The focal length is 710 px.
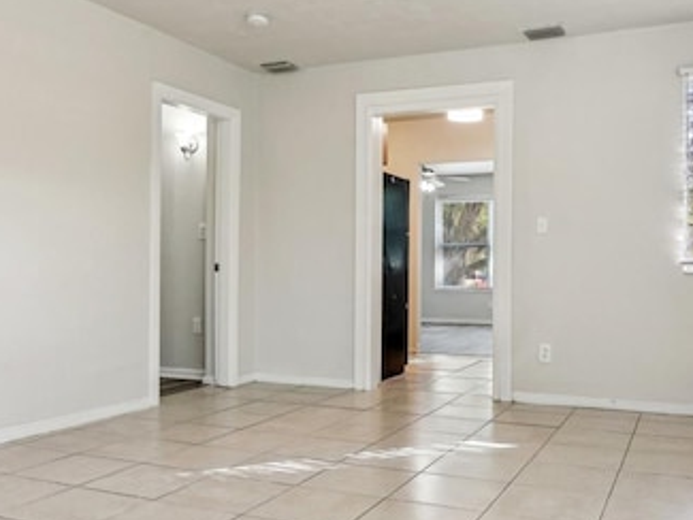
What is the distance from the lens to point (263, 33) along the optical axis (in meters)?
4.76

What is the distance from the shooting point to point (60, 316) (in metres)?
4.06

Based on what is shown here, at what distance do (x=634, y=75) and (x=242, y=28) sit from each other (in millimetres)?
2571

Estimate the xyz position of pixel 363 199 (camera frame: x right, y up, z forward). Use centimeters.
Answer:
(13, 46, 542)

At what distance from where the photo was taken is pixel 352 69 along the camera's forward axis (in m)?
5.46

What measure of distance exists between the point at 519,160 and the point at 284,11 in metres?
1.85

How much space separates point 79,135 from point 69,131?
0.26ft

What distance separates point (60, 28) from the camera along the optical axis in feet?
13.3

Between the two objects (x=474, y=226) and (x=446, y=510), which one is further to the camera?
(x=474, y=226)

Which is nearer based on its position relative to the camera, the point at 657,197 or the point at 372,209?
the point at 657,197

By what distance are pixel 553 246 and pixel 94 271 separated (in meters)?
2.95

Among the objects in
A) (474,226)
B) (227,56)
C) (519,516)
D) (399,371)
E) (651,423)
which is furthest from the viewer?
(474,226)

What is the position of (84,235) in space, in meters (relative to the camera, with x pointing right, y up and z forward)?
(-1.53, 0.14, 4.20)

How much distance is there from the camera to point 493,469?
3.22m

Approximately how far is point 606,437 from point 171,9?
3.54 meters

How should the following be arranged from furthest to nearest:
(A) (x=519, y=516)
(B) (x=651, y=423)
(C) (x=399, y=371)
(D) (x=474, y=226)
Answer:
(D) (x=474, y=226)
(C) (x=399, y=371)
(B) (x=651, y=423)
(A) (x=519, y=516)

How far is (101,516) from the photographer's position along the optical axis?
2.61m

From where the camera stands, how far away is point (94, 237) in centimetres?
428

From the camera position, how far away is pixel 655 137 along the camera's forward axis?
4.55m

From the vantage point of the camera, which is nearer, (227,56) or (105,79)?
(105,79)

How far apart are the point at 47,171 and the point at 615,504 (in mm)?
3276

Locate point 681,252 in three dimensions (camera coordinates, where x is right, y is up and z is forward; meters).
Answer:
(2.12, 0.05, 4.47)

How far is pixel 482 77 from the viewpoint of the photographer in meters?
5.03
